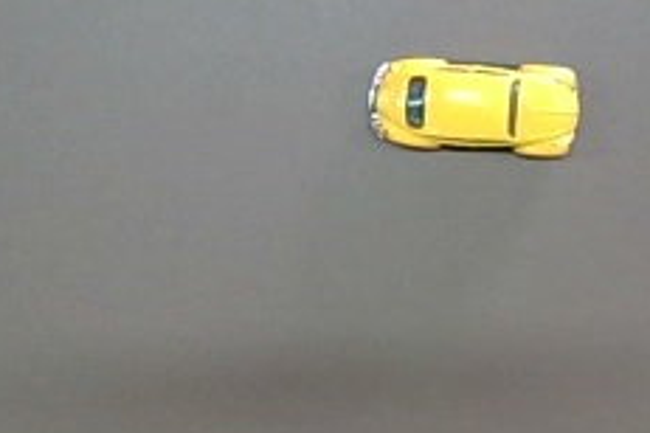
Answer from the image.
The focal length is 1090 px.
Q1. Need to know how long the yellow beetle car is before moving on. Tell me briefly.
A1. About 10.8 cm.

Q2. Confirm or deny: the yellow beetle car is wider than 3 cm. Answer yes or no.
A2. yes

